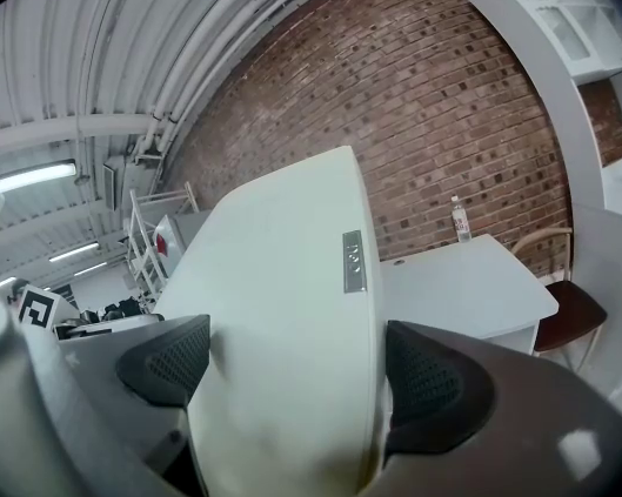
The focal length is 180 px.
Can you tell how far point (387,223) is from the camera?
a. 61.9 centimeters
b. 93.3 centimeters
b
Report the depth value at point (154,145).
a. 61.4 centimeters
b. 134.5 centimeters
b
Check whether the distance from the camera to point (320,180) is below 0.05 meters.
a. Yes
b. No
b
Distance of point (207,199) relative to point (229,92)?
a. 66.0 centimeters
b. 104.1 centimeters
b
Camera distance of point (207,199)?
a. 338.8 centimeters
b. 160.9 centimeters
b
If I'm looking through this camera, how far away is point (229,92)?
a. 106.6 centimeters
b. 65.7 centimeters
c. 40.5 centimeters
a
